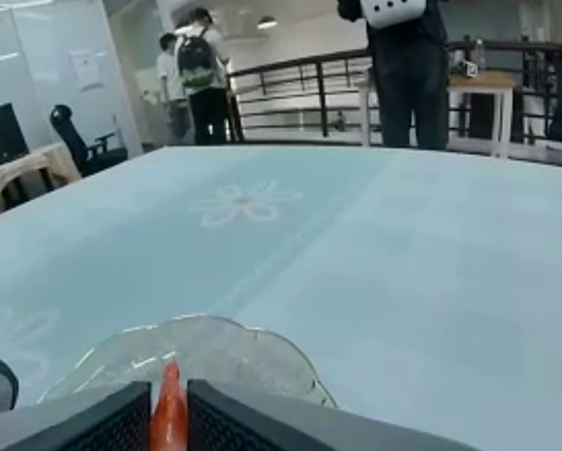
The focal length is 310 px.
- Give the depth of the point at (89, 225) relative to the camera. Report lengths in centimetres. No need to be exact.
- 42cm.
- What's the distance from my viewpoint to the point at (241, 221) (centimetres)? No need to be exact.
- 38cm.
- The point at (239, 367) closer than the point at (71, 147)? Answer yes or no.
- Yes.
